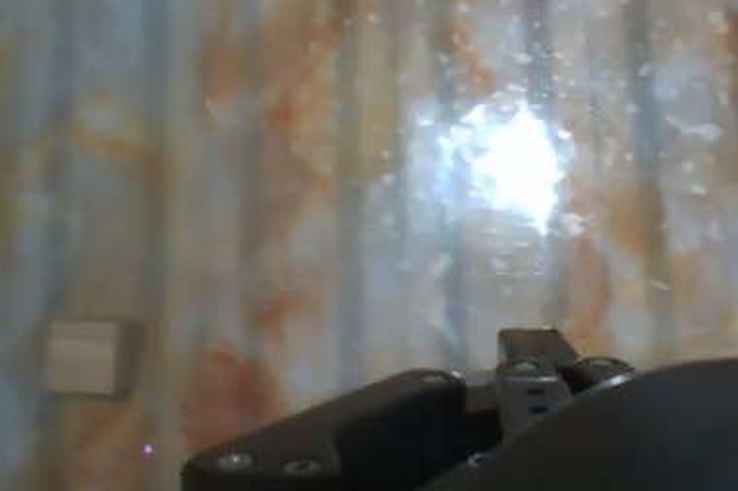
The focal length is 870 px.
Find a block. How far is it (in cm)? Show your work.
Position in the image: (91, 346)
Opposite edges: (92, 321), (92, 393)
Size in pixels = 393 - 321 = 72 px
True size ≈ 2.9 cm
Depth = focal length · true size / size in pixels = 870 · 2.9 / 72 = 35.0 cm
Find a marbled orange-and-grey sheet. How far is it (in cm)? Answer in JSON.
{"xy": [354, 93], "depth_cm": 40.7}
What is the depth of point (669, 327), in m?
0.38
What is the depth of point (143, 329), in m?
0.40
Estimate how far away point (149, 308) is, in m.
0.40
